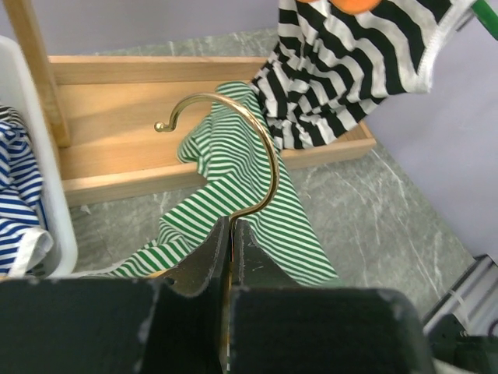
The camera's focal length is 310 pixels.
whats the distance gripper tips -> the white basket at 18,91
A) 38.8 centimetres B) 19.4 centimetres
A

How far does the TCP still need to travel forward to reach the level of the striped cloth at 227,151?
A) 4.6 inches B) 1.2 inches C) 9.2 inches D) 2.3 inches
C

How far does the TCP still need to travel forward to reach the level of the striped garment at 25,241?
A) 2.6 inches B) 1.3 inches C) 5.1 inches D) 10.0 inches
A

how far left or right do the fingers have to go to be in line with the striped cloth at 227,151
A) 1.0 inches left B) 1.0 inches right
A

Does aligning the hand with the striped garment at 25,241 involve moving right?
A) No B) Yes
A

